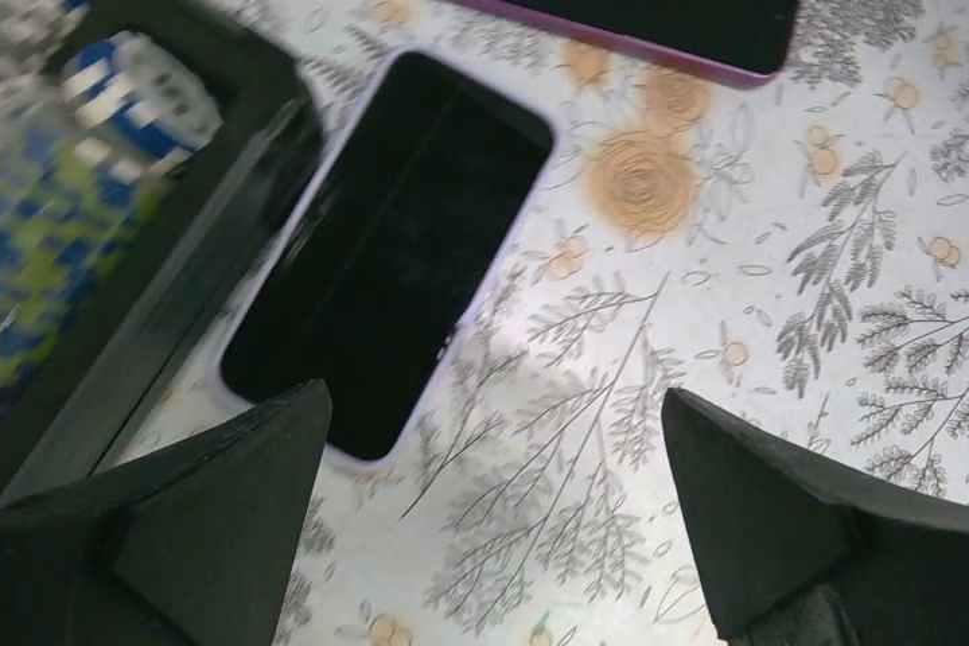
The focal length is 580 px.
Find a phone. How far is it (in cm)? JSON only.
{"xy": [370, 290], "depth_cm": 21.0}
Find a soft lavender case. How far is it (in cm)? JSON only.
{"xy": [342, 460], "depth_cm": 20.4}
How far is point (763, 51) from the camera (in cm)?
22.8
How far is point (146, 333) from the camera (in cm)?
17.3
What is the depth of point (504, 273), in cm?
22.5
